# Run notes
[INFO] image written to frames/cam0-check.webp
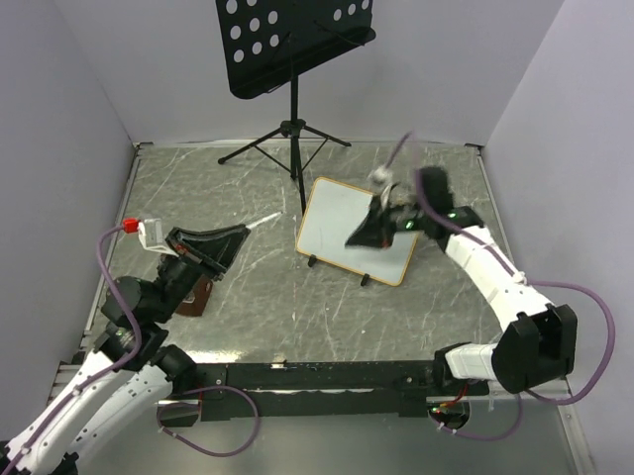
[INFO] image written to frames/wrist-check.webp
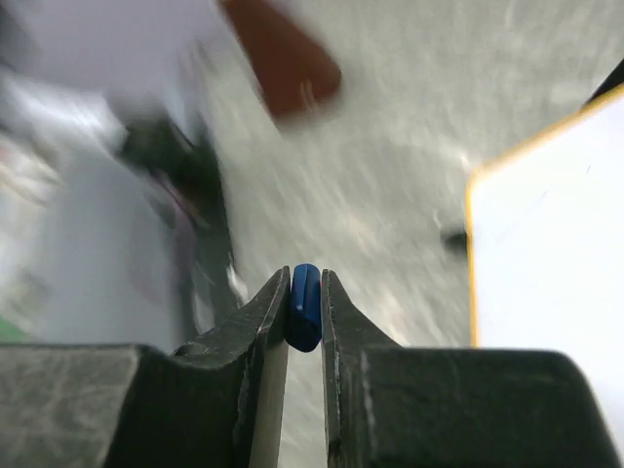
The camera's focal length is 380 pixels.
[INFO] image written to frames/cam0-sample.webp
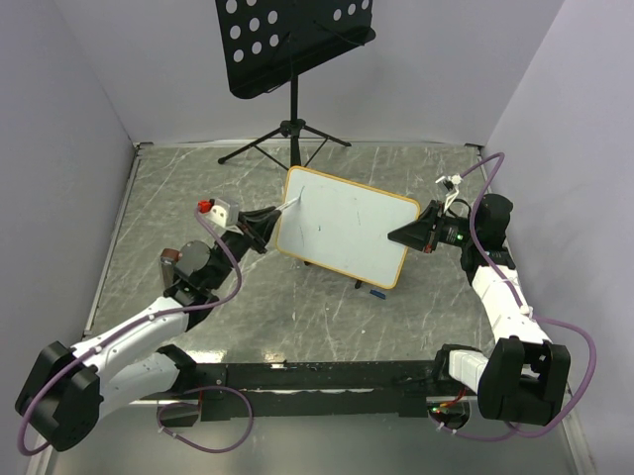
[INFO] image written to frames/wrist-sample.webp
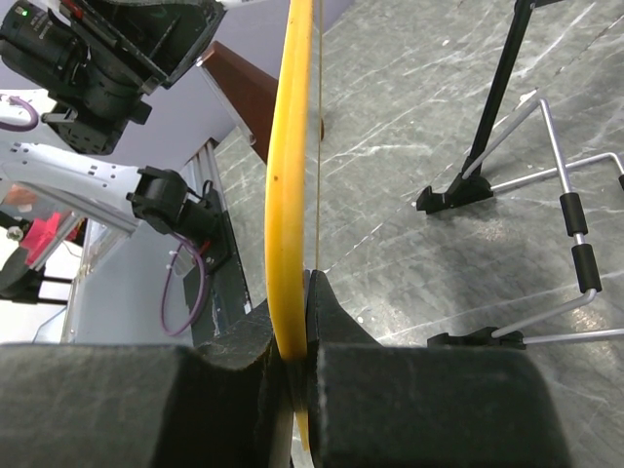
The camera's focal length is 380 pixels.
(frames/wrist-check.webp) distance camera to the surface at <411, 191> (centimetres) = 40
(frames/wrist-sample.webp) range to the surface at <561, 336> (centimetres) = 29
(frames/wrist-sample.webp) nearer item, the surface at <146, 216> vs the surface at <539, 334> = surface at <539, 334>
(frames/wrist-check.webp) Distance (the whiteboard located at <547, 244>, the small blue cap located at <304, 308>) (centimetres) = 22
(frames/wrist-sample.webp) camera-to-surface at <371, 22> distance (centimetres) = 68
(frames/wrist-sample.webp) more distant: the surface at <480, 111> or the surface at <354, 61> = surface at <354, 61>
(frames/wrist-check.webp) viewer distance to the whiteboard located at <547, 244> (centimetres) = 26
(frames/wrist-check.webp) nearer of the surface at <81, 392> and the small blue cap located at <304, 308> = surface at <81, 392>
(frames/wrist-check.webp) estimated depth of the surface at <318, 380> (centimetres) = 39
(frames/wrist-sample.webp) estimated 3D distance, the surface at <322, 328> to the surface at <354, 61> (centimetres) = 65
